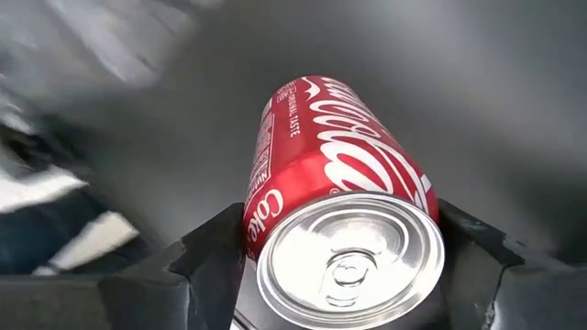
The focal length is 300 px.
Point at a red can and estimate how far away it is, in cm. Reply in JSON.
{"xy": [339, 215], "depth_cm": 8.0}
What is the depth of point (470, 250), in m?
0.073
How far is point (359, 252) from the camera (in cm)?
8.6
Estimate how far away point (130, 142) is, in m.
0.315
